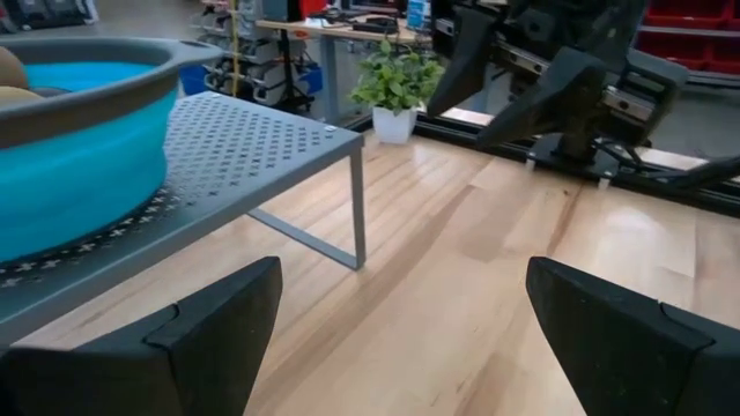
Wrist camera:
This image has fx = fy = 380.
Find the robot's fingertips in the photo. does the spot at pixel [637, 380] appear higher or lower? lower
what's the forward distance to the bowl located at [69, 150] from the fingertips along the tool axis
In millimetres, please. 58
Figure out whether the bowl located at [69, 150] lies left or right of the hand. left
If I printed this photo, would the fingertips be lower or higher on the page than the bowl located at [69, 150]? lower
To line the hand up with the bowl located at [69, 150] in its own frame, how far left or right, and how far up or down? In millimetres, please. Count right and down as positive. [-138, -26]
